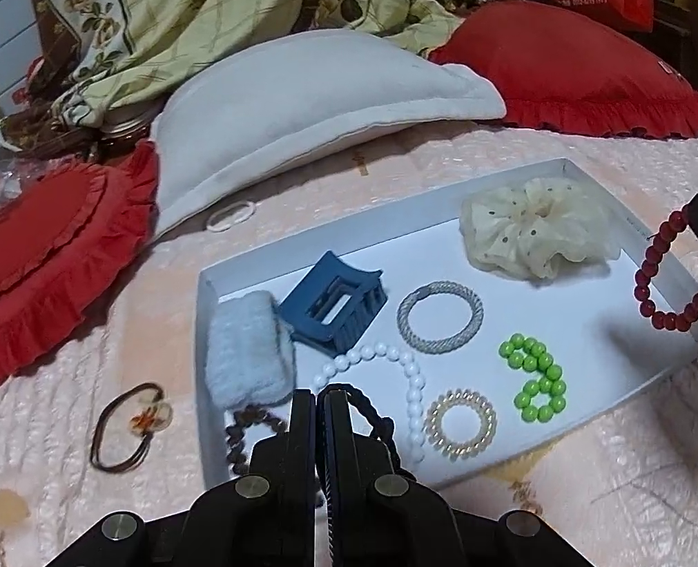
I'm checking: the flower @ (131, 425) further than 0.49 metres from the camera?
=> no
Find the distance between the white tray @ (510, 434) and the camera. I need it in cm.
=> 22 centimetres
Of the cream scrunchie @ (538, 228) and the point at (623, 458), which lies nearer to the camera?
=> the point at (623, 458)
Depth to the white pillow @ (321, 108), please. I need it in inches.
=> 16 inches
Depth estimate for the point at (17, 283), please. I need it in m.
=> 0.32 metres
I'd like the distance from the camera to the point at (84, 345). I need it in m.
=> 0.34 metres
